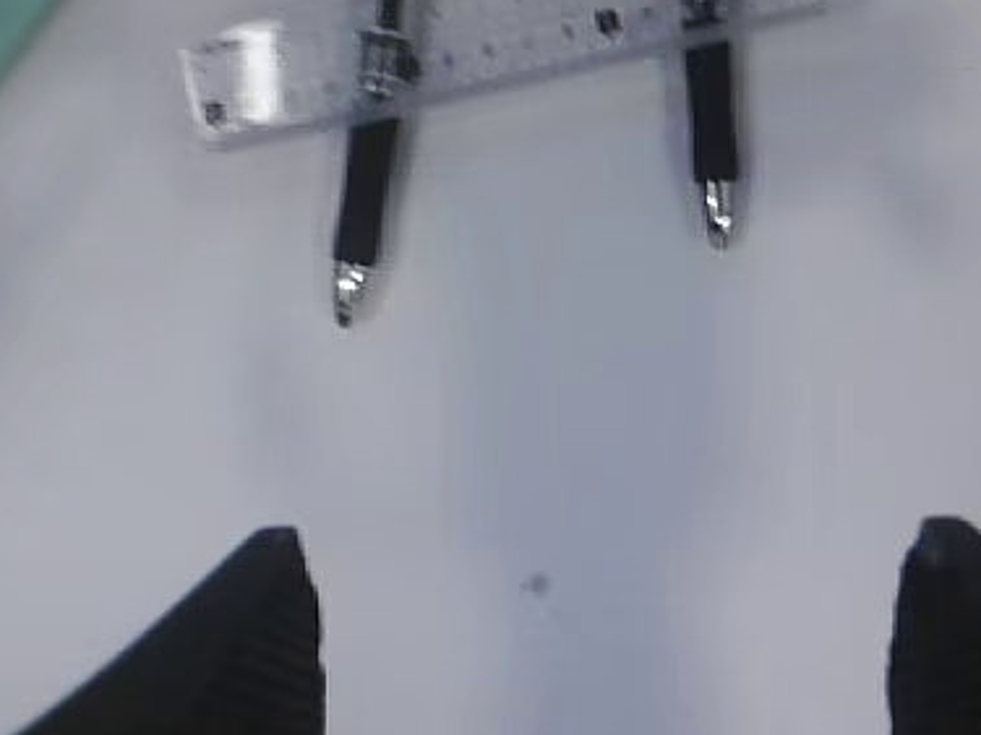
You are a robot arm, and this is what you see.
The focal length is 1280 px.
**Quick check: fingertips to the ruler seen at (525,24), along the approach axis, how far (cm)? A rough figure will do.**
21 cm more.

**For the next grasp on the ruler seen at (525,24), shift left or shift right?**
left

